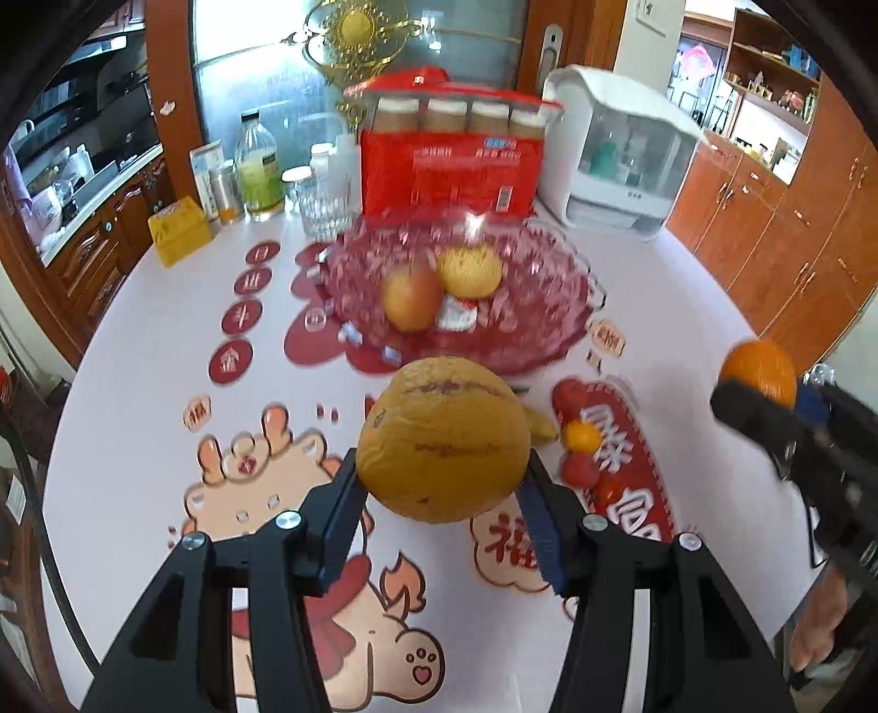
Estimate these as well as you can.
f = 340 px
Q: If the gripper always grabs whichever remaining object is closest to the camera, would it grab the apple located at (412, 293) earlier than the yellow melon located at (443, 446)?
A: no
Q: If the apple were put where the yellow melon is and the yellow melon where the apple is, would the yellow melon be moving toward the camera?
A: no
